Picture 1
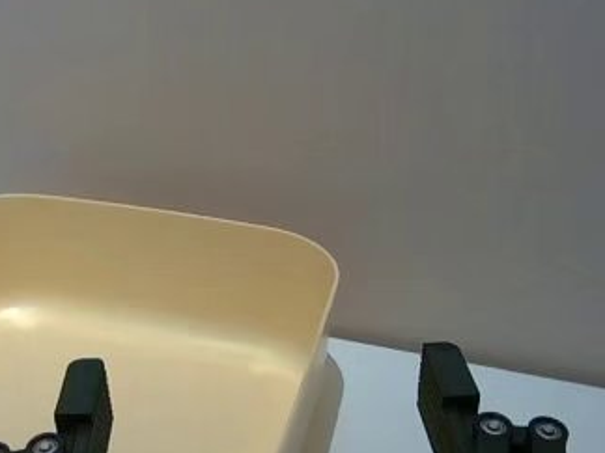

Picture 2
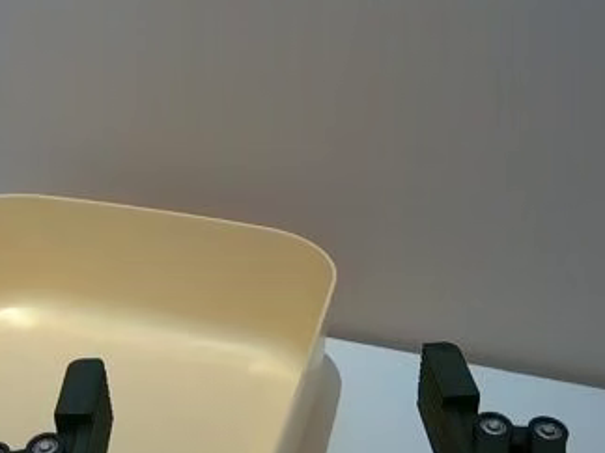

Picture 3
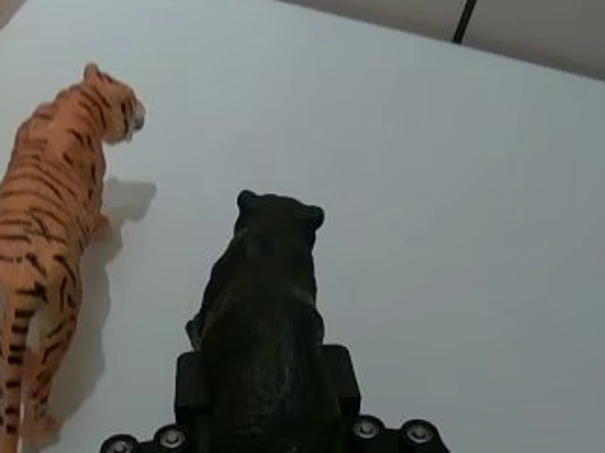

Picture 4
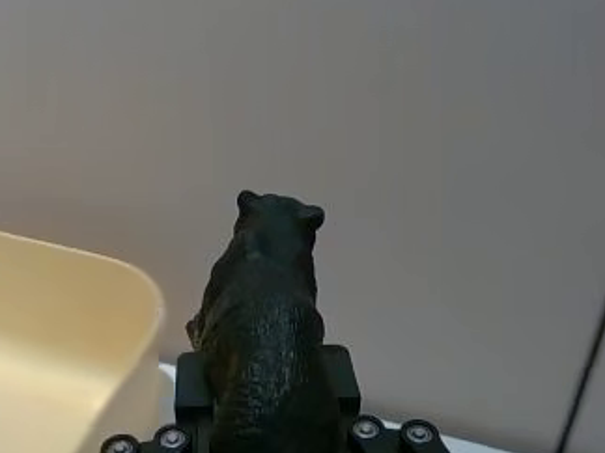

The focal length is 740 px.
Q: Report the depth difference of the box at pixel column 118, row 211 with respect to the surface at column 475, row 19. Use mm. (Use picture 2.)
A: 66 mm.
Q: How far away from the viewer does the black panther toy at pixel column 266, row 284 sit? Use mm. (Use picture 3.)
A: 163 mm.
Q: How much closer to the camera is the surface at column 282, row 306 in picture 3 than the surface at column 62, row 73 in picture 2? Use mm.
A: 276 mm.
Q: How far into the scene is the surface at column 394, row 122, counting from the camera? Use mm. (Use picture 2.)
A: 404 mm.
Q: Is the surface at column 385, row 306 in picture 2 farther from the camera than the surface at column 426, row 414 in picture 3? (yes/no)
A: Yes.
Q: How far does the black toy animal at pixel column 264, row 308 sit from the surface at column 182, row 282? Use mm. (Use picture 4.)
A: 271 mm.
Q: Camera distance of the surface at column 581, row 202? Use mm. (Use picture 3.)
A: 303 mm.
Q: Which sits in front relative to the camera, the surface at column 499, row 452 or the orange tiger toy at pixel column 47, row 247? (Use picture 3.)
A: The orange tiger toy at pixel column 47, row 247.
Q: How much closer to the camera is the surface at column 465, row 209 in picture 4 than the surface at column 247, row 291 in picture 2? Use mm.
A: 77 mm.
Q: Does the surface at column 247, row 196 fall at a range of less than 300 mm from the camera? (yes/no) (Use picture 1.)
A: No.
